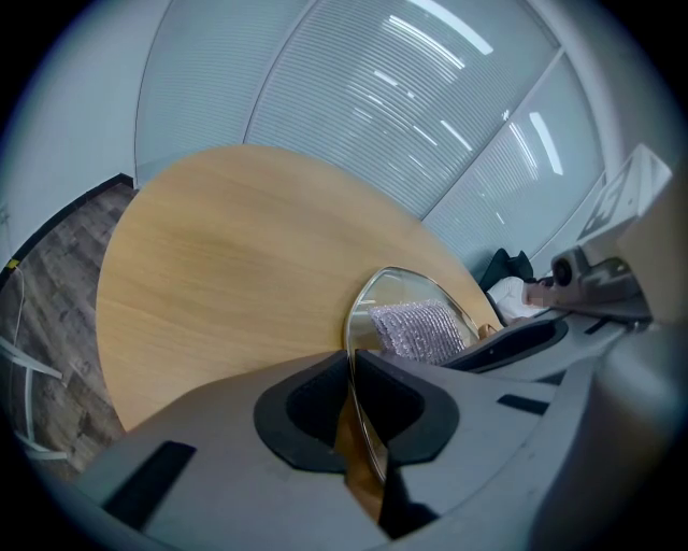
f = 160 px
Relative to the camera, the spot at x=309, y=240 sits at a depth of 19.2 cm.
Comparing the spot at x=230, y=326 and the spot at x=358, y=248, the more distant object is the spot at x=358, y=248.
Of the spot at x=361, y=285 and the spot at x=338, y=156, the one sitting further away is the spot at x=338, y=156.
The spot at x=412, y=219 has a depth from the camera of 67.0 cm.
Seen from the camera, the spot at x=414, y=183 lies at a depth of 70.9 cm.
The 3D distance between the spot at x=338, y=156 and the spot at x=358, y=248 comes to 66.1 cm.
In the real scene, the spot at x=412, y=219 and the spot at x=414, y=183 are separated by 21.4 cm, point to point.
